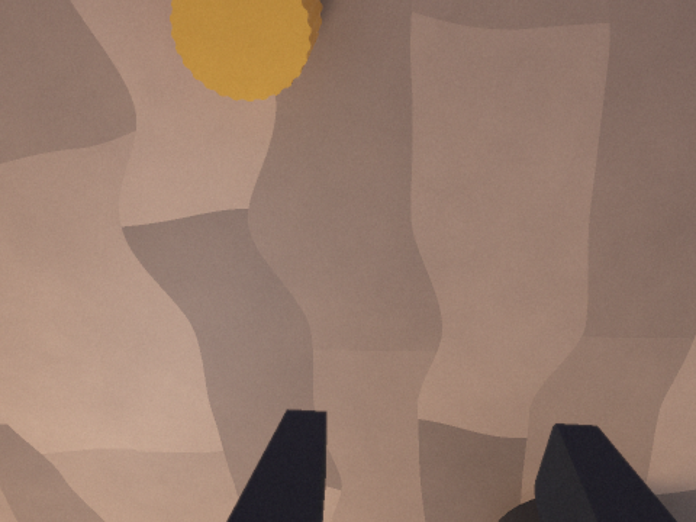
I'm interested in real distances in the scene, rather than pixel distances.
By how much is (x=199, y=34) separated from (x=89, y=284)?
132mm

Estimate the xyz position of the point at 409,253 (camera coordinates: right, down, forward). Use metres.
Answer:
(0.023, -0.003, 0.229)

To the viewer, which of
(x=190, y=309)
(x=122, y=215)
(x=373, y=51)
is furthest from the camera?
(x=190, y=309)

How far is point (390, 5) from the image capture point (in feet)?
0.586

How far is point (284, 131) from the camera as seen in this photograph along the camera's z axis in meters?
0.204

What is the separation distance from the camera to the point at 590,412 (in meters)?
0.269

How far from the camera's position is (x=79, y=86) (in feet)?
0.661

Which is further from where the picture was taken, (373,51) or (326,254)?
(326,254)

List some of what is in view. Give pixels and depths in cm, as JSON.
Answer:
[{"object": "cap", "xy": [245, 42], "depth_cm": 16.4}]

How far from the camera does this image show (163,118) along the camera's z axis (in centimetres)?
20.5

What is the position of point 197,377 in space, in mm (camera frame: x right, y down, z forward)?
(-69, 53, 279)

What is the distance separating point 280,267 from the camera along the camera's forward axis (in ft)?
0.781

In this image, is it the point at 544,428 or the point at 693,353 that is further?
the point at 544,428

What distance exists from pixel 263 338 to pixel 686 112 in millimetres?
175

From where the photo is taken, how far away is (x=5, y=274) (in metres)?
0.253

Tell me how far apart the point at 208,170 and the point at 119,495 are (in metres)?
0.221

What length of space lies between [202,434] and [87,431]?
6.1 cm

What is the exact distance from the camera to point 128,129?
0.686 ft
